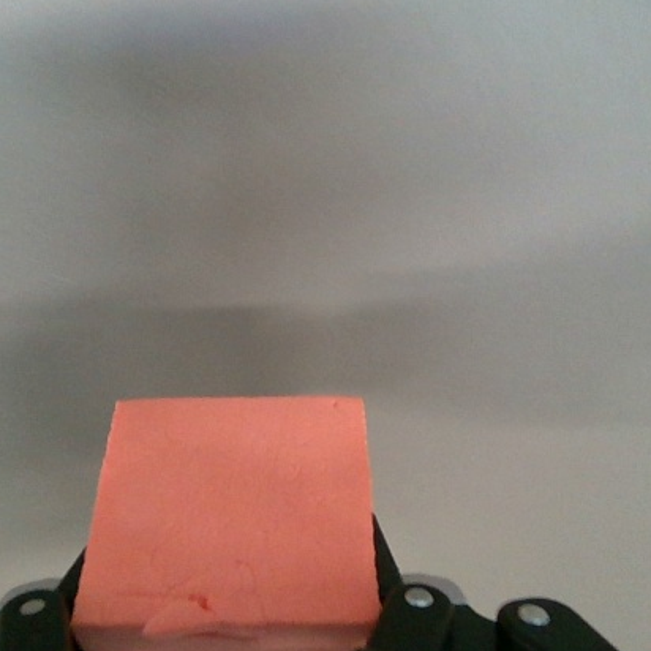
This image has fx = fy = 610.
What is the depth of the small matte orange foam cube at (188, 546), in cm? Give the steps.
Actual span ≈ 5.7 cm
Edges: (88, 548), (372, 544)
Span in the image = √((372 - 88)² + (548 - 544)²) = 284 px
Depth = focal length × actual span / span in the image = 610 × 5.7 / 284 = 12.2 cm
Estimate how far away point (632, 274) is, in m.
0.216
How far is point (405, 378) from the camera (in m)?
0.246
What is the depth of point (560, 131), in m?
0.193
